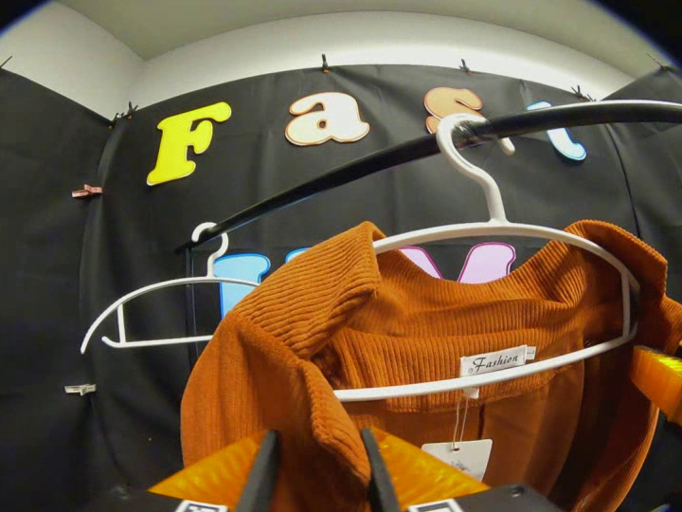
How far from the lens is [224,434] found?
118 millimetres

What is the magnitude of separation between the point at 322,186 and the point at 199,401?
0.222 m

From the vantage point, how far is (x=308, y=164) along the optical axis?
2.591 feet

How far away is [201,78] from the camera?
36.69 inches

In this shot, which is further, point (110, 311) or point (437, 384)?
point (110, 311)

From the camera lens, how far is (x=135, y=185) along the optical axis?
80.1 centimetres

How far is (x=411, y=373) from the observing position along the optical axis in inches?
6.77

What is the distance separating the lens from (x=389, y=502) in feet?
0.195

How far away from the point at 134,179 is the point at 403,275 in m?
0.996

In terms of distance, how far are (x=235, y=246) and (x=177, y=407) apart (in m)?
0.546

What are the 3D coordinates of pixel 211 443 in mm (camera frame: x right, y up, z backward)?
(-64, -106, -114)

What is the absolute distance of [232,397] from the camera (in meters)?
0.126

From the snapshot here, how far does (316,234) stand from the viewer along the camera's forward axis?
0.740 meters

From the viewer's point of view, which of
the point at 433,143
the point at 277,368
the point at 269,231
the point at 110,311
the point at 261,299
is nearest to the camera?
the point at 277,368

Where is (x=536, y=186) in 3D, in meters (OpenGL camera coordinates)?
(0.570, 0.249, -0.731)

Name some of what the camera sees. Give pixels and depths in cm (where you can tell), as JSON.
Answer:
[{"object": "white hanger", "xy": [500, 230]}, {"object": "orange ribbed jacket", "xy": [452, 334], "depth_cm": 18.3}, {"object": "white paper tag", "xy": [462, 456], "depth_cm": 16.2}, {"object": "black rail", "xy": [376, 159], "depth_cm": 23.3}]

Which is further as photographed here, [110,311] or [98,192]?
[98,192]

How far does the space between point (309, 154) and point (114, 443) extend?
1.199 metres
